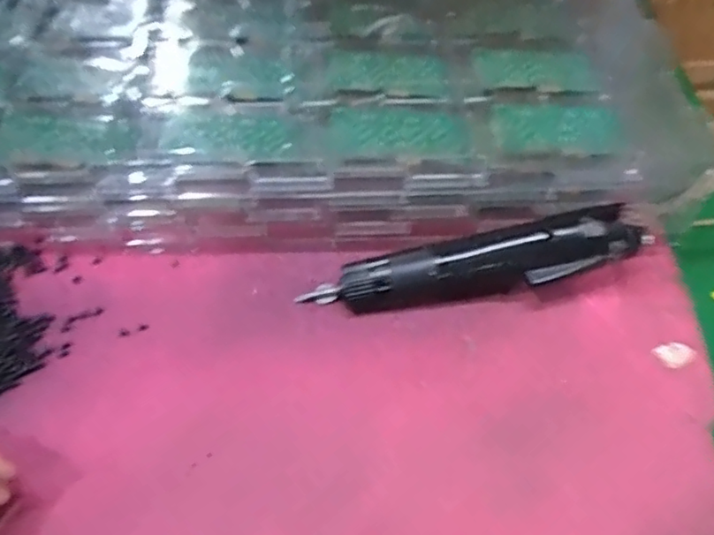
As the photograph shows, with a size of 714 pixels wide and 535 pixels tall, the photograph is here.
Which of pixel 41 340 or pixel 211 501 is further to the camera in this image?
pixel 41 340

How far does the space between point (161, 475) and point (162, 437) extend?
22 millimetres

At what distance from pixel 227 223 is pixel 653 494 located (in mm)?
315

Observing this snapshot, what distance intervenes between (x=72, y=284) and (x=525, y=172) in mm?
325

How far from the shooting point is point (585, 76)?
462 millimetres

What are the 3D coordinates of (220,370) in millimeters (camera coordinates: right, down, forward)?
(-88, 66, 390)

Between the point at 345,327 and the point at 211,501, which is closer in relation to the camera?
the point at 211,501

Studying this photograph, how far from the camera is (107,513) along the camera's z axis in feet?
1.121

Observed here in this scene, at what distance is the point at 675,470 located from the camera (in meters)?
0.350

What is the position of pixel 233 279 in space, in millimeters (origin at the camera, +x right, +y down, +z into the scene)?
(-86, 8, 423)

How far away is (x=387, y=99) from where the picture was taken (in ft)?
1.478

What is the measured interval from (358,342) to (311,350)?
0.032 metres

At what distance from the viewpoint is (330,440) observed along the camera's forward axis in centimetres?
37.1

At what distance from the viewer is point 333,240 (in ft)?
1.417

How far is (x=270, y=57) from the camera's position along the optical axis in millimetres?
484

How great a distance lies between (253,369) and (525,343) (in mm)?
180

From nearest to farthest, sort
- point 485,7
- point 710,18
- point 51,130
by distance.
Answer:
point 51,130, point 485,7, point 710,18

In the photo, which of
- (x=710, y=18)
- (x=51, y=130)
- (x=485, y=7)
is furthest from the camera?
(x=710, y=18)

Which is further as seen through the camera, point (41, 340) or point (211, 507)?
point (41, 340)

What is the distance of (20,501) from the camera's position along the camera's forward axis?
337mm

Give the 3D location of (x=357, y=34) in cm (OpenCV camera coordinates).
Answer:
(0.0, -19.6, 50.8)

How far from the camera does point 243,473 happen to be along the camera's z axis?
0.357 meters

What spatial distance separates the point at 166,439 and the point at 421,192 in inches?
8.82
